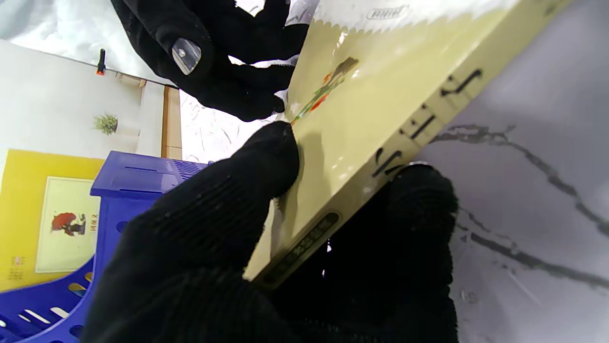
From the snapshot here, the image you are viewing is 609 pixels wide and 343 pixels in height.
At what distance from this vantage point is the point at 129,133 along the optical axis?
85.4 cm

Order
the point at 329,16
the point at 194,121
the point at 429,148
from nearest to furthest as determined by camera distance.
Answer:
the point at 429,148 < the point at 329,16 < the point at 194,121

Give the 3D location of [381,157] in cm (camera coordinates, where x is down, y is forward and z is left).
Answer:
(-0.6, 7.4, -2.5)

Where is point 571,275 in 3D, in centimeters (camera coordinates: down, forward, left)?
(2.6, 6.9, -7.5)

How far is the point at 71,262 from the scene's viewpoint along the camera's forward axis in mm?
277

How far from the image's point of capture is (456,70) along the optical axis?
0.063 meters

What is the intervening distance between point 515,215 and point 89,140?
0.966 m

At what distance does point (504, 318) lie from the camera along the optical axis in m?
0.080

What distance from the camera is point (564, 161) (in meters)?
0.072

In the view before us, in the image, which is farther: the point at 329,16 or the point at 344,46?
the point at 329,16

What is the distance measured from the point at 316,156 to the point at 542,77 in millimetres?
74

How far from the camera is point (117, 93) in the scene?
0.930 metres

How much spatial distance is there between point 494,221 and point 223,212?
0.086 metres

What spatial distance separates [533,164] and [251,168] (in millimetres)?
85

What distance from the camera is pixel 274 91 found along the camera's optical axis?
195 mm

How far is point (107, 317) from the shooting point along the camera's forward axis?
51mm

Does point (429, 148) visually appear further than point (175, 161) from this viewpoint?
No

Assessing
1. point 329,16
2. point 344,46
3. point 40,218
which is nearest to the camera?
point 344,46

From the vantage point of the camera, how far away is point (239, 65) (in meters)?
0.186

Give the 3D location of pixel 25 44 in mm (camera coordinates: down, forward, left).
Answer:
(-831, 1548, 1645)

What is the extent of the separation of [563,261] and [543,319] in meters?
0.018

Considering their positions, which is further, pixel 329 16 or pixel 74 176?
pixel 74 176

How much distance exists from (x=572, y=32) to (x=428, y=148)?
5.1cm
